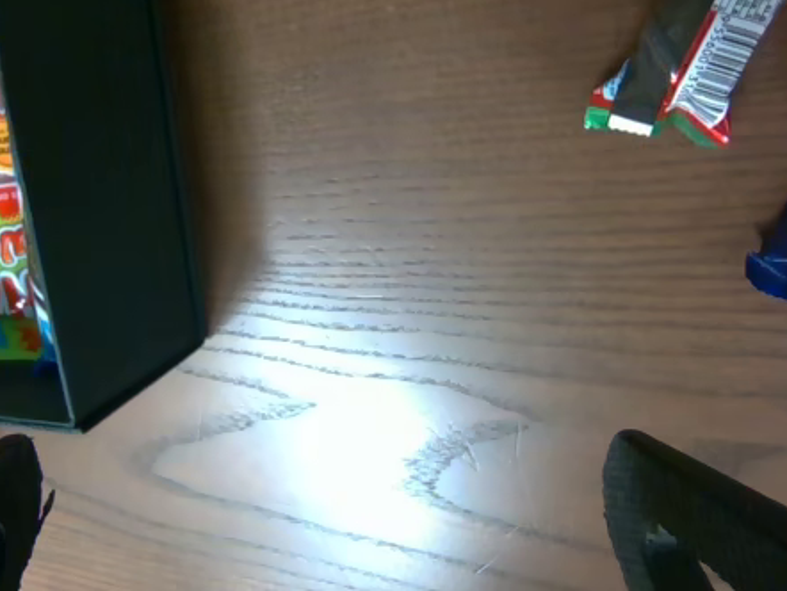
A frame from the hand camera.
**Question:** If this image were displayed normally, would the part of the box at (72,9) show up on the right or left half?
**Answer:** Left

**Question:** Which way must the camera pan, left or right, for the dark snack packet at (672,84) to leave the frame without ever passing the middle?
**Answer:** Left

